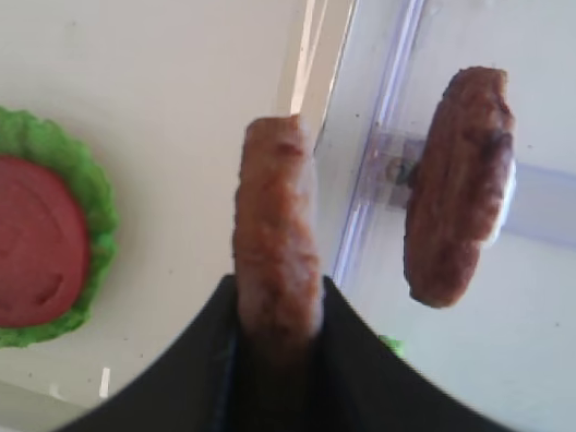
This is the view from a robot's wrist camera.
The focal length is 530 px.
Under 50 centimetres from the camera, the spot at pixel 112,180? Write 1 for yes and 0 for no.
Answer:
1
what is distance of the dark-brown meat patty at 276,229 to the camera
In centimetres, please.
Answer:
Around 9.0 centimetres.
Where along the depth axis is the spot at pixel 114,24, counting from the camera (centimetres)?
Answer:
25.5 centimetres or so.
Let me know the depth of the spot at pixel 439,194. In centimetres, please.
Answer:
Looks like 17.8 centimetres.
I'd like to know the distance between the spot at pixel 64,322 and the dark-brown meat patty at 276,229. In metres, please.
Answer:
Best guess: 0.204 metres.
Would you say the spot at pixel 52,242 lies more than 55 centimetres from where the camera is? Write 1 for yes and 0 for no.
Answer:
0
